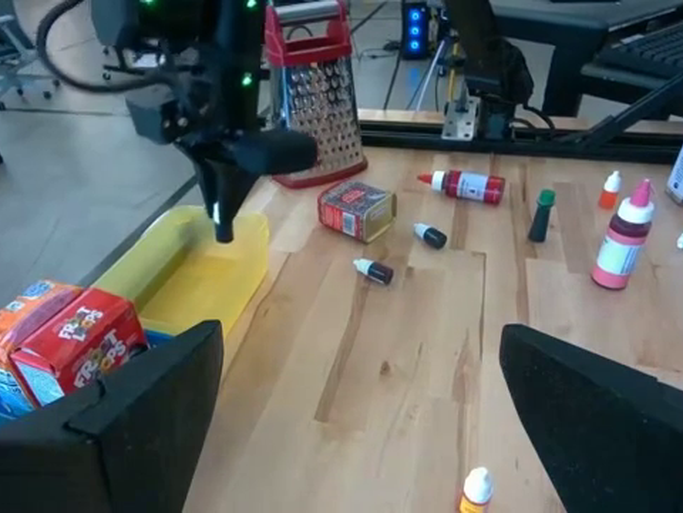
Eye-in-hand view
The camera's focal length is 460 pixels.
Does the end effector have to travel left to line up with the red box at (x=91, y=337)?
Yes.
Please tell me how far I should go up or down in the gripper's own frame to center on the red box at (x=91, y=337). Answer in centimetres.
It's 9.6 cm down in the gripper's frame.
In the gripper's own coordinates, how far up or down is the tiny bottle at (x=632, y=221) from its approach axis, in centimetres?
It's 4.4 cm down.
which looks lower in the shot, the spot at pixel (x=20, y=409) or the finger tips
The spot at pixel (x=20, y=409) is lower in the shot.
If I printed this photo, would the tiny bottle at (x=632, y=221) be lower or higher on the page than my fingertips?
The tiny bottle at (x=632, y=221) is higher in the photo.
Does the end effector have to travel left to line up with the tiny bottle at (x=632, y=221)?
No.
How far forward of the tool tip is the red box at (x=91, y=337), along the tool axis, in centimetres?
17.4 cm along the approach axis.
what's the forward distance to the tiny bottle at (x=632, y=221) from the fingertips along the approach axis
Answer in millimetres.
Close to 281 mm.
